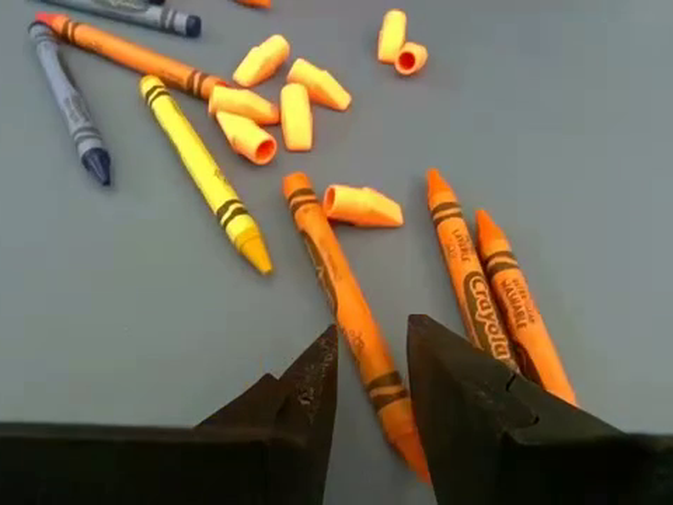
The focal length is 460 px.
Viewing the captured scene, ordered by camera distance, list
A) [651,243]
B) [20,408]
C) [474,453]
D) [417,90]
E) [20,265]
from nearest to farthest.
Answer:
[474,453] → [20,408] → [20,265] → [651,243] → [417,90]

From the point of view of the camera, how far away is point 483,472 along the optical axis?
6.5cm

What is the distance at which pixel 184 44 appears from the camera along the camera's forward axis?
0.187 m

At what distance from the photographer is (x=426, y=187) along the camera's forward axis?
0.505 ft

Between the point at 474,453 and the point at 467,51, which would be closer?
the point at 474,453

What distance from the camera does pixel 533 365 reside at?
0.112m

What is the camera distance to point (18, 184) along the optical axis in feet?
0.436

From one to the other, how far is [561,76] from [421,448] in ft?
0.601

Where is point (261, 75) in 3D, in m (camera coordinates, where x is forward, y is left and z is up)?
(0.175, 0.029, 0.069)

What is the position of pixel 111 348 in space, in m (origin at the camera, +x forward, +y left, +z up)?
(0.107, 0.054, -0.023)

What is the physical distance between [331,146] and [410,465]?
10.5 centimetres

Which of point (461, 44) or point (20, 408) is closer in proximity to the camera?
point (20, 408)

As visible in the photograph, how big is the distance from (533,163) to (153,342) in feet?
0.466

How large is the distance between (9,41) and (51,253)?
0.368 feet

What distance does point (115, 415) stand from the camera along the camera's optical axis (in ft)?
0.321

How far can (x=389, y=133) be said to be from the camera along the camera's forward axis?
0.168 metres

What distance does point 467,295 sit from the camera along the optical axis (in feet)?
0.403

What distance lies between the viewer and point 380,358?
10.9 cm

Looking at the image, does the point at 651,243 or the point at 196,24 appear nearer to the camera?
the point at 651,243

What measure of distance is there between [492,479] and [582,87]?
19.7cm

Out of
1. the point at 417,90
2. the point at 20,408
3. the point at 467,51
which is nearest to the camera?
the point at 20,408

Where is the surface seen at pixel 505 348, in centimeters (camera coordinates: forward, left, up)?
(11.3, -4.1, -2.4)

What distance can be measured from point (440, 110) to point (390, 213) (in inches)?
2.64
